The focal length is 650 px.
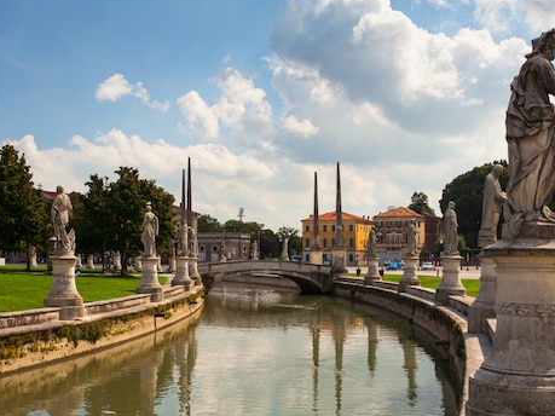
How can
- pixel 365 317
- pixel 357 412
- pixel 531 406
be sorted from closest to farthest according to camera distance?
pixel 531 406, pixel 357 412, pixel 365 317

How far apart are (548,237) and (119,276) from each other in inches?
1706

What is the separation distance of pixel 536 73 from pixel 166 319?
21977 mm

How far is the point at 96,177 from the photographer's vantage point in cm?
4956

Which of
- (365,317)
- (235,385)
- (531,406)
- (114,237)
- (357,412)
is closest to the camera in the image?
(531,406)

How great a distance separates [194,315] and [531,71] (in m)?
28.1

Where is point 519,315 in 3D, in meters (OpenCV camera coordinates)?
(2.30, 1.02, 6.13)

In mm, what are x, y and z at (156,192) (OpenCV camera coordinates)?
(-9262, -1148, 49474)

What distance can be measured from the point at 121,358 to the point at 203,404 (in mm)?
6445

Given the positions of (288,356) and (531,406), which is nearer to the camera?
(531,406)

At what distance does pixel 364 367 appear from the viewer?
1752 cm

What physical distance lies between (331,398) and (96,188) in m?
38.8

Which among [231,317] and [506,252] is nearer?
[506,252]

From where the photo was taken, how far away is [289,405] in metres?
12.8

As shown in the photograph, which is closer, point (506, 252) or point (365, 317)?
point (506, 252)

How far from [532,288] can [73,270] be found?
15.6 metres

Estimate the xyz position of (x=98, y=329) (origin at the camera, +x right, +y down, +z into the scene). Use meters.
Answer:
(-5.40, 3.67, 19.38)

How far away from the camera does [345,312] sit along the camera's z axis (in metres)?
35.4

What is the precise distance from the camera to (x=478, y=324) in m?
14.3

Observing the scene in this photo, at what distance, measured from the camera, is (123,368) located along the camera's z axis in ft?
56.5

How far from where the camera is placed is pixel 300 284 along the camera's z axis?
52.7 m

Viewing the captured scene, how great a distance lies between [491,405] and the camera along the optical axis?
602 cm
